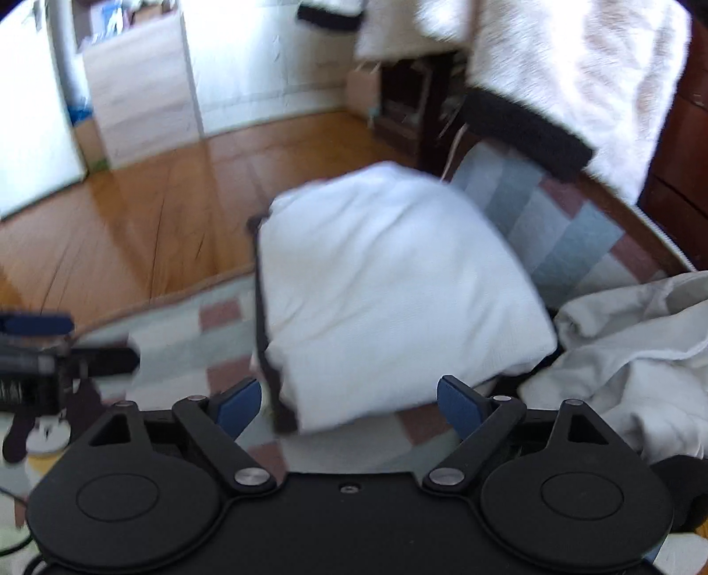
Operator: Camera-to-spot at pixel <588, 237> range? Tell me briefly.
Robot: Roughly 13.6 in.
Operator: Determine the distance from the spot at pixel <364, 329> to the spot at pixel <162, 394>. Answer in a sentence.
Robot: They're about 12.4 in apart.
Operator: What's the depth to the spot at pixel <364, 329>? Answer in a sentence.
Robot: I'd estimate 11.1 in.
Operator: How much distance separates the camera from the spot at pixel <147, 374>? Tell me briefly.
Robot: Close to 16.5 in.
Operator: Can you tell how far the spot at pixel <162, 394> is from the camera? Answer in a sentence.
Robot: I'd estimate 15.7 in.
